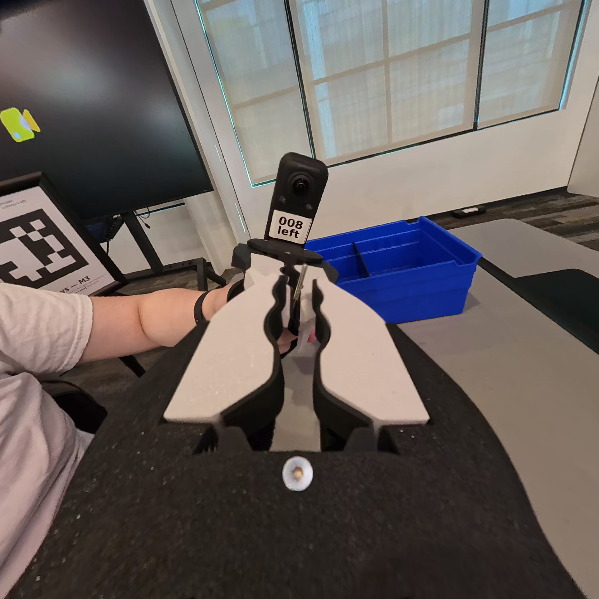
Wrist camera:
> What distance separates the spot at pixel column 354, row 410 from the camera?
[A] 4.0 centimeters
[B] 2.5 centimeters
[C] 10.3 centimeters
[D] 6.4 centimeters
D
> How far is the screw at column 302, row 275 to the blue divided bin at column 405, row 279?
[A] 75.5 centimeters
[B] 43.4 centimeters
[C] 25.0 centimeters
C
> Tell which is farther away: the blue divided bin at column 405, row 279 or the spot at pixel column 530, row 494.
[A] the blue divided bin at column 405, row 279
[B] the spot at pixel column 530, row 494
A
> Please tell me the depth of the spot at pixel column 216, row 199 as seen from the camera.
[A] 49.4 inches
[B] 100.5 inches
B
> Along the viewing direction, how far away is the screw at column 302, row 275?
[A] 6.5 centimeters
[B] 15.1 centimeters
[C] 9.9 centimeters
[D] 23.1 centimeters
B
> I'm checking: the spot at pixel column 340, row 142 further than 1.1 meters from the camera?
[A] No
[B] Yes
B
